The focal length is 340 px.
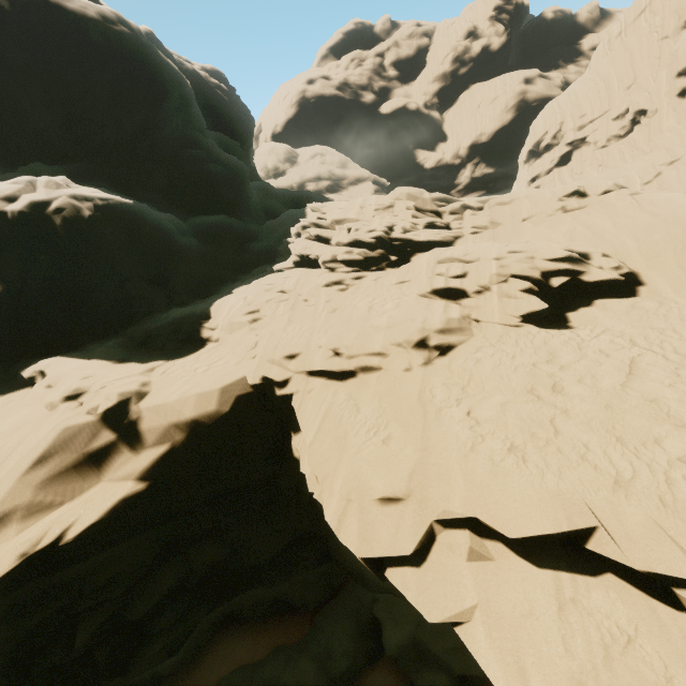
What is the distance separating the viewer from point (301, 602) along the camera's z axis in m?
12.8

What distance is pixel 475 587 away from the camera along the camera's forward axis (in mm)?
4414

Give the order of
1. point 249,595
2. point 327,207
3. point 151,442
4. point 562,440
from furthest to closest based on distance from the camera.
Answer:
point 327,207 → point 249,595 → point 151,442 → point 562,440

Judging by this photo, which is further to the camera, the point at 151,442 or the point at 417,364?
the point at 151,442

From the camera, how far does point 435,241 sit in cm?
1510

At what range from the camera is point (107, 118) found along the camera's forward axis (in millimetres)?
24234

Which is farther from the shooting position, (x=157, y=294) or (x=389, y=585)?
(x=157, y=294)

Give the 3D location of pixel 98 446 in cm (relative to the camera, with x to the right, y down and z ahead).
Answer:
(-661, 279, 925)

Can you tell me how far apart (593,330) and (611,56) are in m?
74.0

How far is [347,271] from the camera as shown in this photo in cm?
1499

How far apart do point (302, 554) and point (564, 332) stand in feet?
34.6

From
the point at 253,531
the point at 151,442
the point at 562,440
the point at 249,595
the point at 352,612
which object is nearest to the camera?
the point at 562,440

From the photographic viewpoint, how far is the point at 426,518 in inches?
203

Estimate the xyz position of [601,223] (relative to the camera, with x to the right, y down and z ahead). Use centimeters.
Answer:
(926, -428, 1227)

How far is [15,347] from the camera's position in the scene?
12719mm

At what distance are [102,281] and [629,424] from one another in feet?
59.0

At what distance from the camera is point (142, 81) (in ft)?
84.0

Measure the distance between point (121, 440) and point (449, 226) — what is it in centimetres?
1559

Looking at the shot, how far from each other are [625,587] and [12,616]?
1257 cm

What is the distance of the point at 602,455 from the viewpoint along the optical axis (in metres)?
5.07

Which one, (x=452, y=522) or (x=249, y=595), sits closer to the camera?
(x=452, y=522)

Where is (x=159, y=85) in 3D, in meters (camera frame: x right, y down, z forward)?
(-14.28, -20.02, 26.64)

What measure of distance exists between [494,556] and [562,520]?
1066mm
